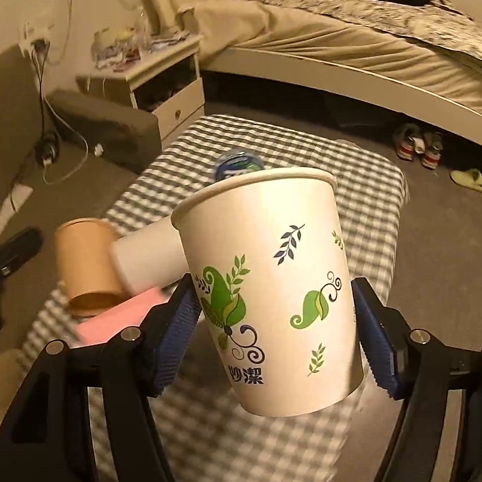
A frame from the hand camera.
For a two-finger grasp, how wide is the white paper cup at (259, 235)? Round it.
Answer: about 5cm
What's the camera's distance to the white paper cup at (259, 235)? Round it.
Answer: about 8cm
